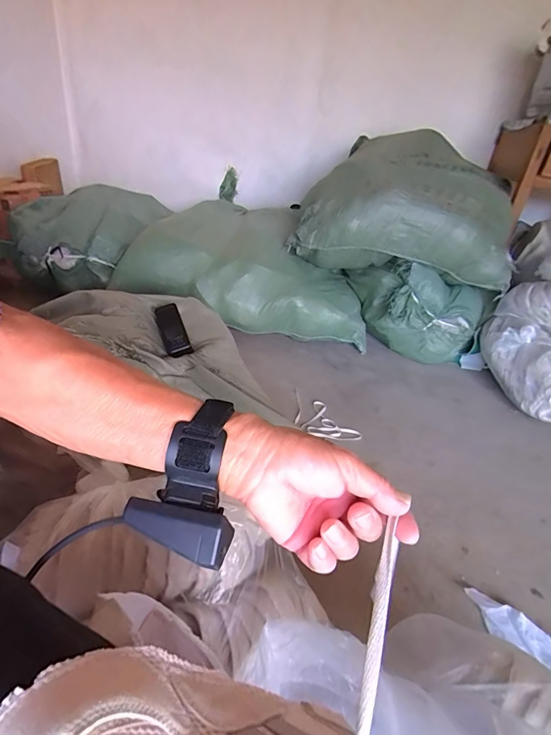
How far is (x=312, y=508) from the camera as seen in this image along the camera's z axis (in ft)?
0.92

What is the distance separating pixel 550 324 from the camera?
4.159 ft

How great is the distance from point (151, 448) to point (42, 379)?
0.262 ft

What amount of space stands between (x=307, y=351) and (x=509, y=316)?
713mm

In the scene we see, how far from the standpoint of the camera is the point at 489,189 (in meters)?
1.24

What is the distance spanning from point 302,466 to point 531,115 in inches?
71.50

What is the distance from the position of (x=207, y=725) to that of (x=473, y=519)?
2.560 feet

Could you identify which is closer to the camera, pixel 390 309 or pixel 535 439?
pixel 535 439

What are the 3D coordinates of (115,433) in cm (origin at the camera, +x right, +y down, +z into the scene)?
(-10.4, 4.3, 25.2)

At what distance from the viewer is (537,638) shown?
620mm

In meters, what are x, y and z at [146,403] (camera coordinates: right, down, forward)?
(-0.086, 0.024, 0.258)

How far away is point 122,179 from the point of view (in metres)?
2.13

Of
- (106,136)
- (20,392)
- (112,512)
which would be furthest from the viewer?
(106,136)

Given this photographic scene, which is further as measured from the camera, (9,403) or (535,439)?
(535,439)

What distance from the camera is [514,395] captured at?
1181 mm

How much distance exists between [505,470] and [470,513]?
0.706ft

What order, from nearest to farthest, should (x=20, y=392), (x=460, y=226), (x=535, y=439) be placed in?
1. (x=20, y=392)
2. (x=535, y=439)
3. (x=460, y=226)

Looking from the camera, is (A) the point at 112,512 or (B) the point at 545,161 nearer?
(A) the point at 112,512

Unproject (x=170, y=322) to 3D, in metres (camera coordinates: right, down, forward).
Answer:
(-0.246, -0.106, 0.908)

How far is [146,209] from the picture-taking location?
1.73m

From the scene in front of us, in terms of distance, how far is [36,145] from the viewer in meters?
2.05

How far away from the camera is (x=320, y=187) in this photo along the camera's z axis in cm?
135.3

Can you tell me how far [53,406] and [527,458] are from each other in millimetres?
1132
